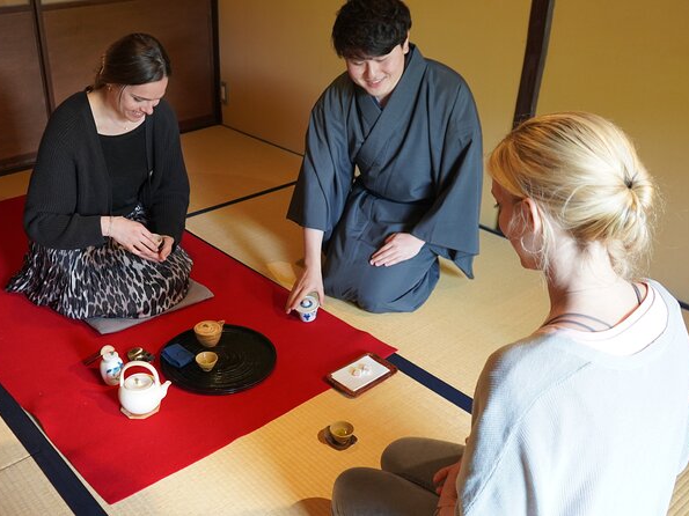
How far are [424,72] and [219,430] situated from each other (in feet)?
4.78

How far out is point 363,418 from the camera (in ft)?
7.26

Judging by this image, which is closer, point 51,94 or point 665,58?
point 665,58

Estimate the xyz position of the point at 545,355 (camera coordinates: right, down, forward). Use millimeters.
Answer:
(298, 145, 1078)

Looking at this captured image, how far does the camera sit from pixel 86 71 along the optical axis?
13.4 ft

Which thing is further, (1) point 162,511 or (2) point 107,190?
(2) point 107,190

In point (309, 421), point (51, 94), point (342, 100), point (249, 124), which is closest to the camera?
point (309, 421)

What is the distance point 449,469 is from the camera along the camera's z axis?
4.76 ft

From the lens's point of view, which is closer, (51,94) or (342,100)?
(342,100)

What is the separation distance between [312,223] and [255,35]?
2.11 m

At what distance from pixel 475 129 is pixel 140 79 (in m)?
1.19

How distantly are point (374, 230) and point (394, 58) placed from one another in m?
0.71

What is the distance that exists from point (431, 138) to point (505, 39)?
32.3 inches

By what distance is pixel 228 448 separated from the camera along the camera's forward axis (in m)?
2.06

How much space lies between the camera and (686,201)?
2.86m

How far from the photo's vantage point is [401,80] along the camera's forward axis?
2626 millimetres

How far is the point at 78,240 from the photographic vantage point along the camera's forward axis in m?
2.43

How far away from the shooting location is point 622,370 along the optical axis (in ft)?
3.55

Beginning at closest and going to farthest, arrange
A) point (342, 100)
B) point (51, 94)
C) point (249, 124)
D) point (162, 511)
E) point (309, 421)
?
1. point (162, 511)
2. point (309, 421)
3. point (342, 100)
4. point (51, 94)
5. point (249, 124)

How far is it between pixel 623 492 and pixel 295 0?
352 centimetres

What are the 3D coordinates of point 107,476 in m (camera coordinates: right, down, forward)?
(-0.64, 0.58, 1.93)

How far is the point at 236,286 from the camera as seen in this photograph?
2.88 metres

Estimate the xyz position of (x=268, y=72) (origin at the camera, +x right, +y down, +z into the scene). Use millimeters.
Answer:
(-471, -1144, 4451)
